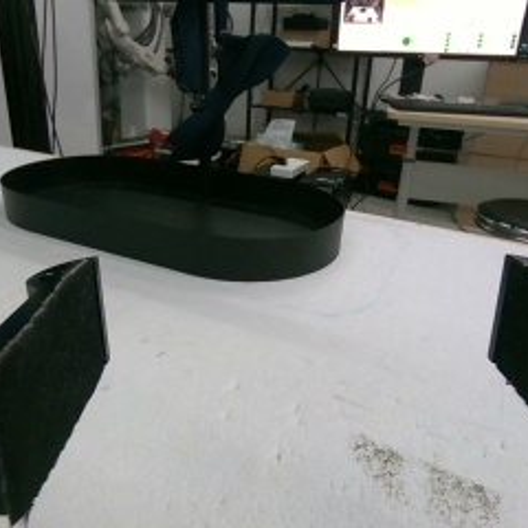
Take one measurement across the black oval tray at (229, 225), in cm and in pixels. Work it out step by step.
Physical size: about 25.8 cm
Edges: (3, 190), (340, 243)
Apparent size = sqrt((340 - 3)^2 + (243 - 190)^2) = 341 px
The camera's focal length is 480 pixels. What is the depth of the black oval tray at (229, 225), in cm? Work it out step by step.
Distance from the camera = focal length * physical size / apparent size = 480 * 25.8 / 341 = 36.3 cm
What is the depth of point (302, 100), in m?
3.141
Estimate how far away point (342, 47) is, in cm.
164.1
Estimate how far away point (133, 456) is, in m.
0.170
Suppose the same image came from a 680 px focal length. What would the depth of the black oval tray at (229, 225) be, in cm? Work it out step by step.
Distance from the camera = focal length * physical size / apparent size = 680 * 25.8 / 341 = 51.4 cm
